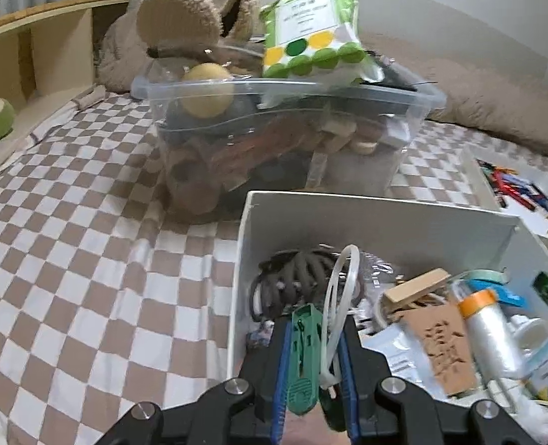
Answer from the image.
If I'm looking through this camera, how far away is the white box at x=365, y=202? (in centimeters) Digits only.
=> 26.6
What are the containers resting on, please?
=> A checkered fabric surface
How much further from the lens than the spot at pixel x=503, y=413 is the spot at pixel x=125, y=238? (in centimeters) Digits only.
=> 31.2
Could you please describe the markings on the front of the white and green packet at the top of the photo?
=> It has green and yellow dots on it.
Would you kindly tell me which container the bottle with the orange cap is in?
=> The bottle with the orange cap is in the open white box.
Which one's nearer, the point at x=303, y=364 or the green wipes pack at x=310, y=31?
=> point at x=303, y=364
